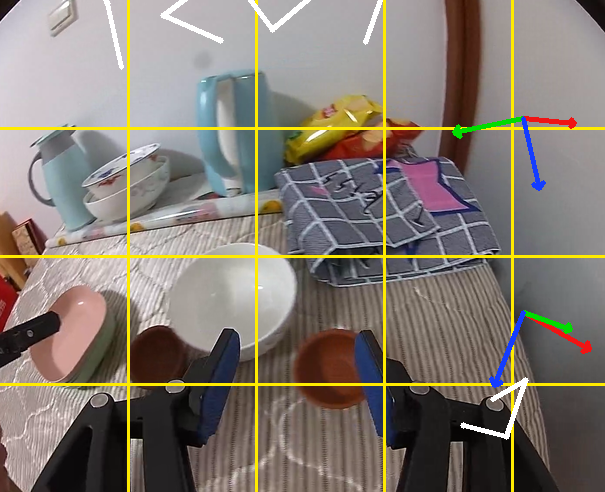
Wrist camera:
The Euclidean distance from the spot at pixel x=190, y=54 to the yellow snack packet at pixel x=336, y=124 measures 31.5 cm.
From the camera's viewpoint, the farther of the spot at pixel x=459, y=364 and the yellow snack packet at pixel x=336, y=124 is the yellow snack packet at pixel x=336, y=124.
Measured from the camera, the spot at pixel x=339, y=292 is 28.9 cm away.
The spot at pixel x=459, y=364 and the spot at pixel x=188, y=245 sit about 38.2 cm from each other.
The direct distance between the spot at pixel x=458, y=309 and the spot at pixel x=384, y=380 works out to 23.6 cm.
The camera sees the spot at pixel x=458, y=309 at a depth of 25.8 cm.
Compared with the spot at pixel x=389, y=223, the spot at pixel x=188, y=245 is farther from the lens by 5.9 cm.
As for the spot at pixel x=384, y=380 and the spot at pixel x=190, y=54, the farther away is the spot at pixel x=190, y=54.
